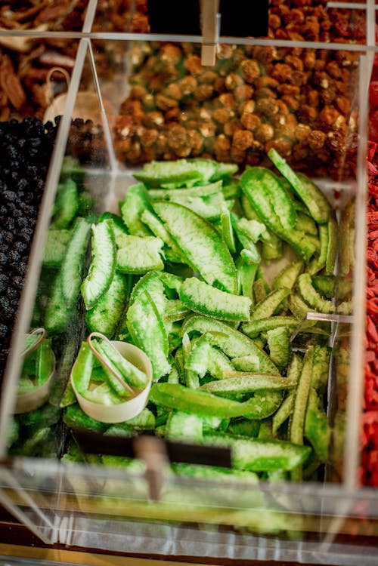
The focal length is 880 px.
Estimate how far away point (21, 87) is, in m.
0.955
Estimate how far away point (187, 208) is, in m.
0.848
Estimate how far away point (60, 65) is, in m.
0.938
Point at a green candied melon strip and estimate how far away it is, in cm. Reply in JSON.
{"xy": [213, 402], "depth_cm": 71.7}
